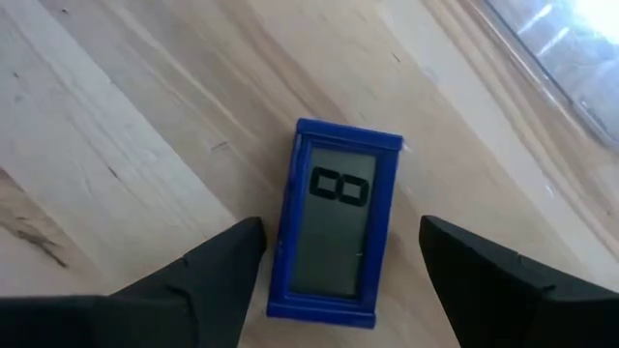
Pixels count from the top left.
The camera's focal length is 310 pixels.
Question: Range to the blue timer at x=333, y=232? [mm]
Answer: 95

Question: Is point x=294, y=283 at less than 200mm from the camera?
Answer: yes

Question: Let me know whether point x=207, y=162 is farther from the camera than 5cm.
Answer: yes

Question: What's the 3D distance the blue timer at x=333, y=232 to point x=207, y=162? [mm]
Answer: 45

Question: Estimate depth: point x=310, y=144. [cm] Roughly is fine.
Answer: 9

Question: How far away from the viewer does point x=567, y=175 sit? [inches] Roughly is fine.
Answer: 4

